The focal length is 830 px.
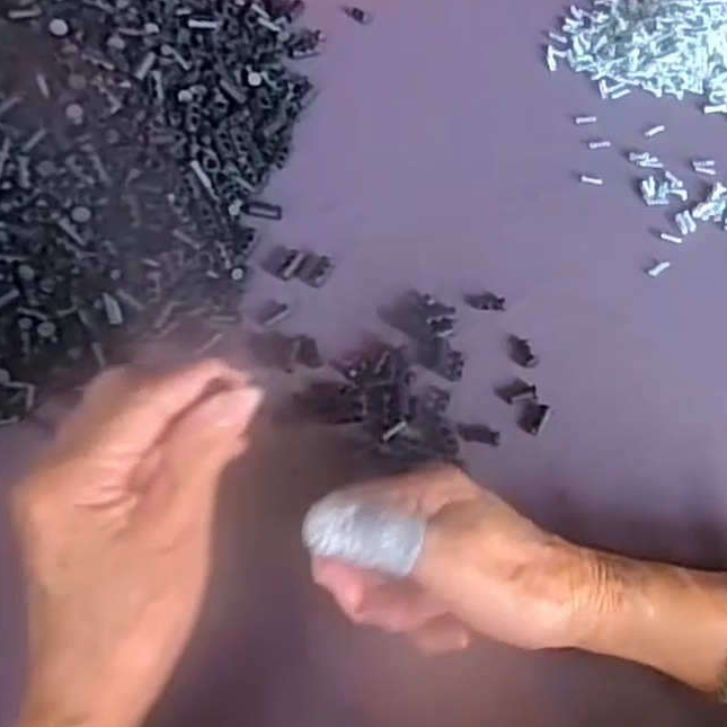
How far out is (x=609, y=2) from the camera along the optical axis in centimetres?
57.8

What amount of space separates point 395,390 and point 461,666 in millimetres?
143

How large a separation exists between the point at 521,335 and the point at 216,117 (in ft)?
0.778

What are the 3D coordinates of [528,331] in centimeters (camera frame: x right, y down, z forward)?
(9.5, -1.8, 46.1)

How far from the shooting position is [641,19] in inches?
21.59

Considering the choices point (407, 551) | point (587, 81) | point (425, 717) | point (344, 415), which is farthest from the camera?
point (587, 81)

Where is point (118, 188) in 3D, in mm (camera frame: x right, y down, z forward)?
(-129, -100, 502)

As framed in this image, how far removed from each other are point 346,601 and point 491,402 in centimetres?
13.9

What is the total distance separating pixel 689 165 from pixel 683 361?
14.7cm

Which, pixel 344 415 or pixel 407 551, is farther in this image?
pixel 344 415

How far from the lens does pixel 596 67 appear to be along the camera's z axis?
55.2 centimetres

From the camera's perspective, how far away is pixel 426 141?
0.544 metres

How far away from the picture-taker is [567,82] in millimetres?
550

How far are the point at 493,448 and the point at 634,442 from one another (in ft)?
0.245

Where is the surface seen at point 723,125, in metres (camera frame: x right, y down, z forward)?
(0.244, -0.162, 0.513)

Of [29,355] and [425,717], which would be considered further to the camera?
[29,355]

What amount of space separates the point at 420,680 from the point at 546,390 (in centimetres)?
15.4

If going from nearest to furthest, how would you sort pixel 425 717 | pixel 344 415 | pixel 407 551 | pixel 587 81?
pixel 407 551 → pixel 425 717 → pixel 344 415 → pixel 587 81

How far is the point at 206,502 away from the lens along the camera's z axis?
1.104 ft

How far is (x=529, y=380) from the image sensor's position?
448 mm

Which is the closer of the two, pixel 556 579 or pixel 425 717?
pixel 556 579

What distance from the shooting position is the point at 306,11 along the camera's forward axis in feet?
2.009

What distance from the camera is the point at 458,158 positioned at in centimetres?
53.6
